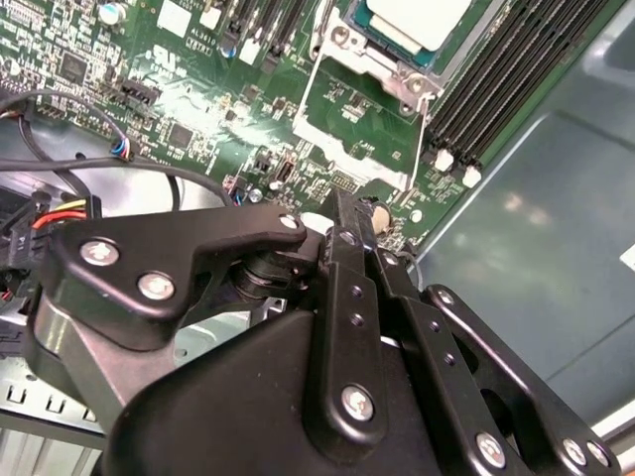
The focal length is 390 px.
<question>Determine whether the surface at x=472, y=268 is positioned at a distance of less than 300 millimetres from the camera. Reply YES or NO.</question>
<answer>YES</answer>
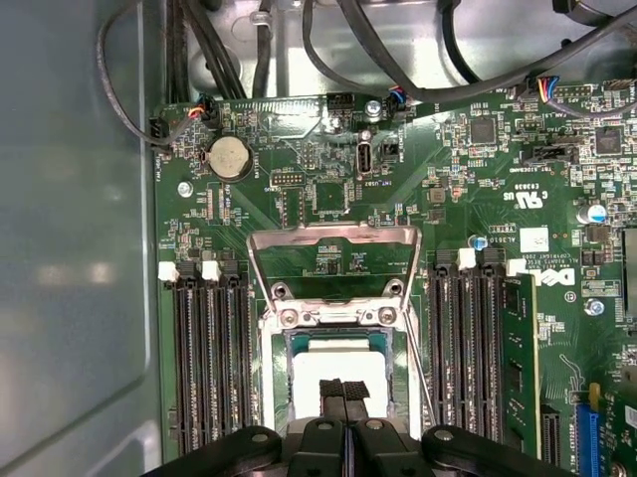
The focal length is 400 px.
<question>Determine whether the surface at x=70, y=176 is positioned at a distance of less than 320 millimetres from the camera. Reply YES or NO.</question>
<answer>YES</answer>
